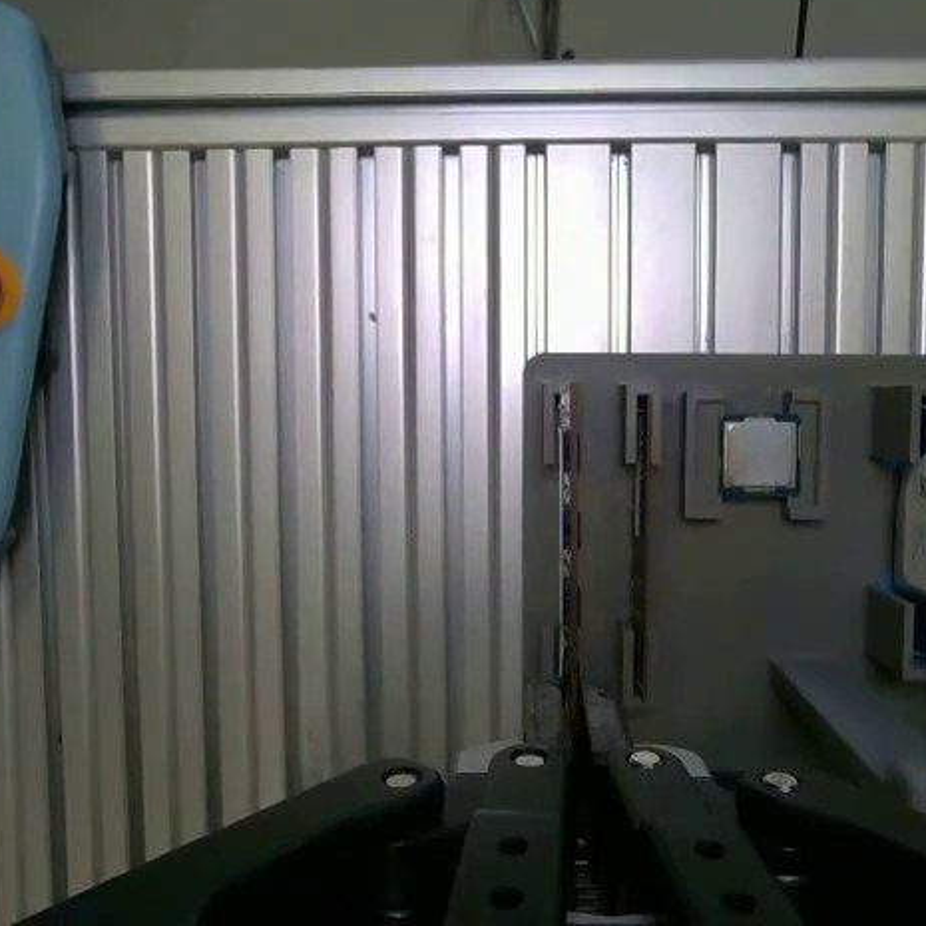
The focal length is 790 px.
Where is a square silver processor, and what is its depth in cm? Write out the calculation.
Pixel: (761, 443)
Opposite edges: (721, 456), (797, 456)
Apparent span = 797 - 721 = 76 px
Physical span ≈ 3.4 cm
Distance = focal length × physical span / apparent span = 790 × 3.4 / 76 = 35.3 cm
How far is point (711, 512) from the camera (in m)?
0.35
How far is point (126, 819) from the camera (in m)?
0.38
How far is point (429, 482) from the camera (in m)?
0.37
